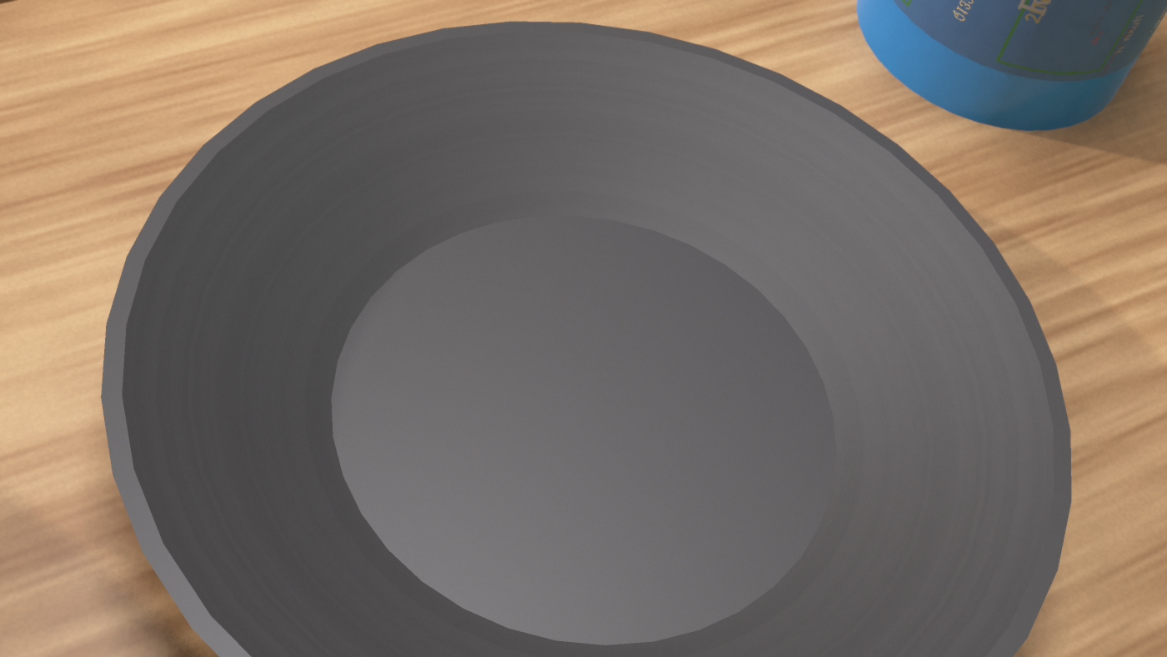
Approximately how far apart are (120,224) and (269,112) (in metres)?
0.04

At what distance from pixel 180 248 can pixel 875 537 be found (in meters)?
0.12

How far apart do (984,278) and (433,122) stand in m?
0.11

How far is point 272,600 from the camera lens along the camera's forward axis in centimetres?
19.9

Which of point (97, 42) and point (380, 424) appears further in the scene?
point (97, 42)

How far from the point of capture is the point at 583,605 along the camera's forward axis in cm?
21.9

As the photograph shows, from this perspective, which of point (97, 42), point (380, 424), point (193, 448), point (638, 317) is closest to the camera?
point (193, 448)

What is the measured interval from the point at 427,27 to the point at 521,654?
14.7 cm

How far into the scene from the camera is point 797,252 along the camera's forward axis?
10.43 inches

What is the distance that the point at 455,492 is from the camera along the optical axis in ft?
0.75

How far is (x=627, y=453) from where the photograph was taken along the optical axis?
23.8 centimetres

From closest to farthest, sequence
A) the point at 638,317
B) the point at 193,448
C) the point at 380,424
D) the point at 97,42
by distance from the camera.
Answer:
the point at 193,448 → the point at 380,424 → the point at 638,317 → the point at 97,42

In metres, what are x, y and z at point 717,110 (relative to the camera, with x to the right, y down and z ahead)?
(0.026, -0.043, 0.272)

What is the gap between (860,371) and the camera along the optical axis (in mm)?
252

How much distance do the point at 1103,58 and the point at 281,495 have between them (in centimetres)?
19.4

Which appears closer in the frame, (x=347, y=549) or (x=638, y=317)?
(x=347, y=549)

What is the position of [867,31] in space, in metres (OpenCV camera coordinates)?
(0.065, -0.068, 0.318)

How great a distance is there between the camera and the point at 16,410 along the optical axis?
230 mm

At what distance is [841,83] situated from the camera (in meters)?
0.31

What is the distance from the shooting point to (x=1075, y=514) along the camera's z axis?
0.25 metres

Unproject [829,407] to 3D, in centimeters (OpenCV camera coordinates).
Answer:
(4.4, 1.4, 25.0)

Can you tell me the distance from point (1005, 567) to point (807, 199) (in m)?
0.08

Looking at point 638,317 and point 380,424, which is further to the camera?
point 638,317
